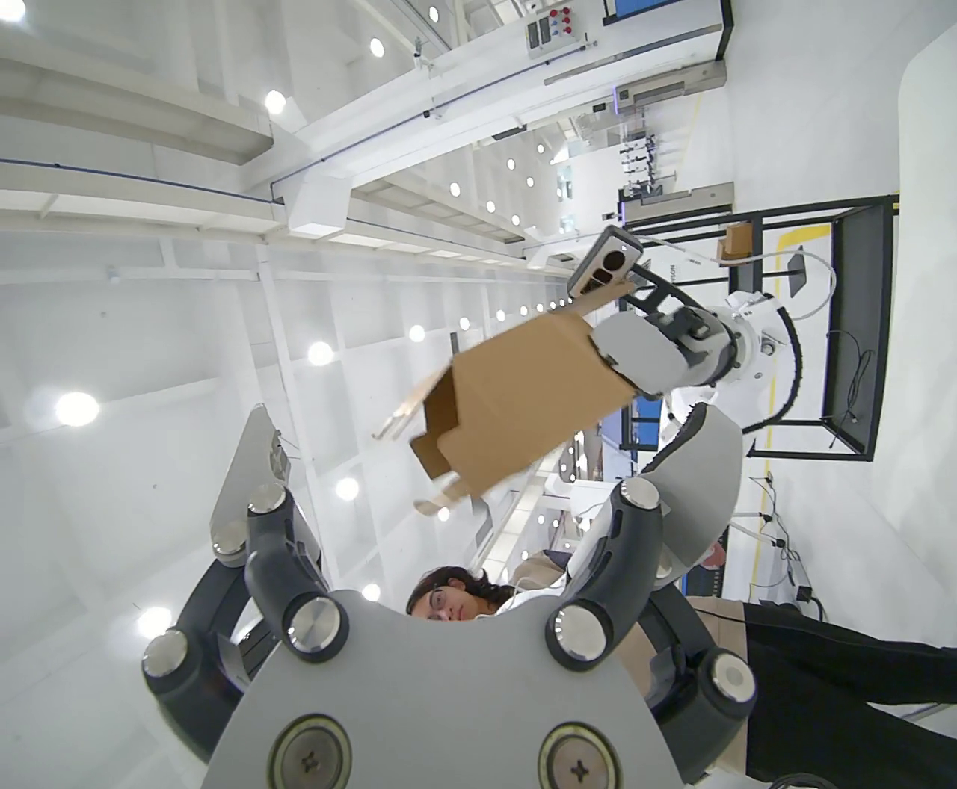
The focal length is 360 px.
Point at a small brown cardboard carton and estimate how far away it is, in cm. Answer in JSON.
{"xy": [513, 395], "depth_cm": 20.0}
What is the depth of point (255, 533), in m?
0.083
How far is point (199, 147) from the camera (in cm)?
268.1
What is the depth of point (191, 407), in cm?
263.6
